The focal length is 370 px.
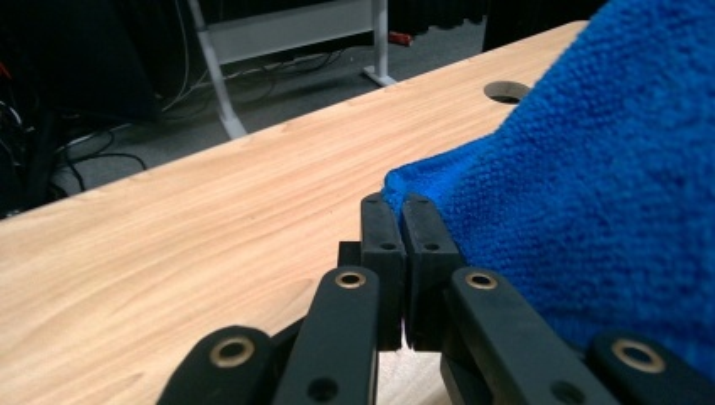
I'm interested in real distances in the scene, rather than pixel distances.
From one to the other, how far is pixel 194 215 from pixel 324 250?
10.3cm

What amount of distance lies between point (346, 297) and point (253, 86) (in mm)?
1879

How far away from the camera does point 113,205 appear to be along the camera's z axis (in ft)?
0.904

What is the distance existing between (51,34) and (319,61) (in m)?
1.128

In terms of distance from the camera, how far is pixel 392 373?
18.0 cm

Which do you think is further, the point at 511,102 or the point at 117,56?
the point at 117,56

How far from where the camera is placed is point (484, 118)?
341mm

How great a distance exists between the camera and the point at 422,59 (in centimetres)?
200.5

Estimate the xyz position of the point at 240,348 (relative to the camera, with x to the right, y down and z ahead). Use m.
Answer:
(-0.019, 0.023, 0.058)

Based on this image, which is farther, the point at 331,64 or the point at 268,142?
the point at 331,64

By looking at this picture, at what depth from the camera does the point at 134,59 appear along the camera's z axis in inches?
45.00

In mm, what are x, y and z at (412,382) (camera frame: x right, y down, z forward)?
(26, 87, 177)

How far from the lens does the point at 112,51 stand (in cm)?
114.8

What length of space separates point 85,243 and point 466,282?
27.4cm

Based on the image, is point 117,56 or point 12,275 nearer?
point 12,275

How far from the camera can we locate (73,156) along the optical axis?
1.415 m

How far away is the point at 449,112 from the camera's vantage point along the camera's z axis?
13.83 inches
